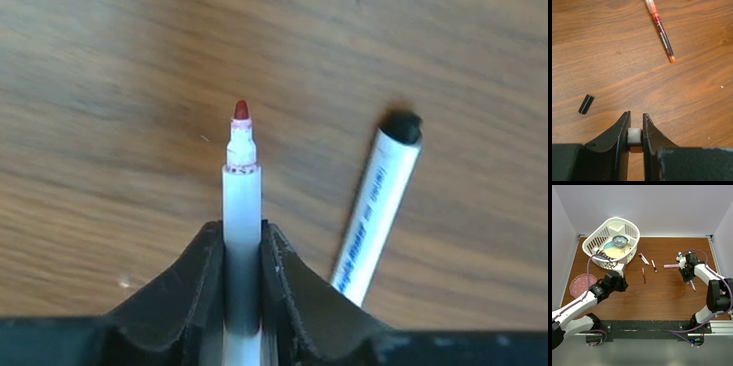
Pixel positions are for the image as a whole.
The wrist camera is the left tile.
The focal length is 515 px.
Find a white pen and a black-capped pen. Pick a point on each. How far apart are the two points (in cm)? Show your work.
White pen: pixel (240, 191), depth ≈ 12.1 cm
Black-capped pen: pixel (376, 208), depth ≈ 17.2 cm
Difference across the image ≈ 4.5 cm
Depth difference = 17.2 - 12.1 = 5.1 cm
Distance = √(difference across the image² + depth difference²) = √(4.5² + 5.1²) = 6.8 cm
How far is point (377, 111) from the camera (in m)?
0.162
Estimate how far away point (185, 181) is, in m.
0.170
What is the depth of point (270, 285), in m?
0.096
